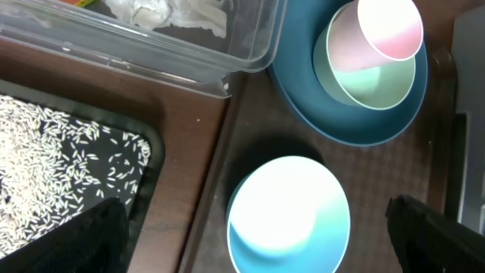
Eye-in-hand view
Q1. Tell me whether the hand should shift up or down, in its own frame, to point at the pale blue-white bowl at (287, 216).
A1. Go down.

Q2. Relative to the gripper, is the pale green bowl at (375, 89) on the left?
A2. no

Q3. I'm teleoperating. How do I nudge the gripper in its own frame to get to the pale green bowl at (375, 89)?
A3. Go 13.7 cm right, 6.4 cm down and 24.9 cm forward.

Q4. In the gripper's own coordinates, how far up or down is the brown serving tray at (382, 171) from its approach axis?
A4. You'd move 16.2 cm down.

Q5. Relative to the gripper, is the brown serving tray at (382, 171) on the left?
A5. no

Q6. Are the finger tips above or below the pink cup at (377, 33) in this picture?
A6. In the picture, the finger tips are below the pink cup at (377, 33).

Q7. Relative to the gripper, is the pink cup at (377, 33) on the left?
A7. no

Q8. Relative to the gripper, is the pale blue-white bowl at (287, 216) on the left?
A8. no

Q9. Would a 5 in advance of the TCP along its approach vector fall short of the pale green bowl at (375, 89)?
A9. yes

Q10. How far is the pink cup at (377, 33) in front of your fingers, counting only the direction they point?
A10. Roughly 24.1 cm ahead of the tips.

